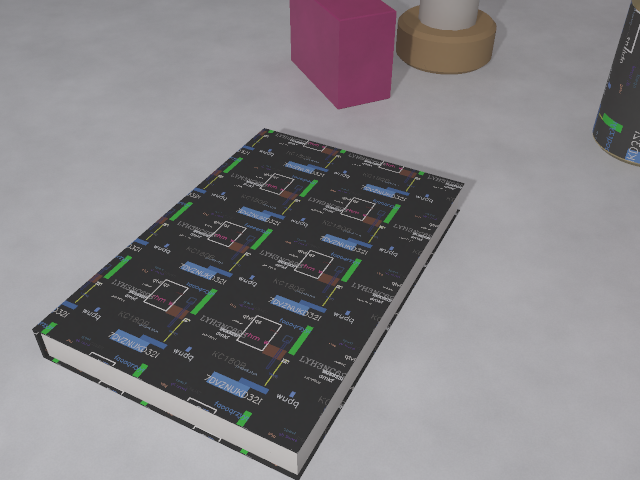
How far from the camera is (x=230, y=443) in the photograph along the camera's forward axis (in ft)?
1.002

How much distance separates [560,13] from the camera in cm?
71.1

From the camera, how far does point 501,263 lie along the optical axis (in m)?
0.403

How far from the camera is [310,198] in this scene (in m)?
0.415

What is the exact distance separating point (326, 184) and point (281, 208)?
3.8 centimetres

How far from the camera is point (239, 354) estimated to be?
0.318 metres

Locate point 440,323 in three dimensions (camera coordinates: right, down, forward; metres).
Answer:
(0.066, 0.046, 0.365)

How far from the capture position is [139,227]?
0.429m

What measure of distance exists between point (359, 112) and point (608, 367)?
11.39 inches

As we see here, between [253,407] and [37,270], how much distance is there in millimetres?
181

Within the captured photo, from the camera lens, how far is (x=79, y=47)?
643mm

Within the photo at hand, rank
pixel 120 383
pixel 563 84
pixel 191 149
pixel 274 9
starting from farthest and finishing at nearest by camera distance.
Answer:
pixel 274 9, pixel 563 84, pixel 191 149, pixel 120 383

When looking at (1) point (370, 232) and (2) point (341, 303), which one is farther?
(1) point (370, 232)

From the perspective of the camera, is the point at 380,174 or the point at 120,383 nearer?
the point at 120,383

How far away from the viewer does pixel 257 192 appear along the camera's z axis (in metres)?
0.420

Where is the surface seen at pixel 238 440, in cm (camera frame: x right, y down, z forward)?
(-3.7, 9.0, 30.1)

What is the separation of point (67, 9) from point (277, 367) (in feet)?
1.866
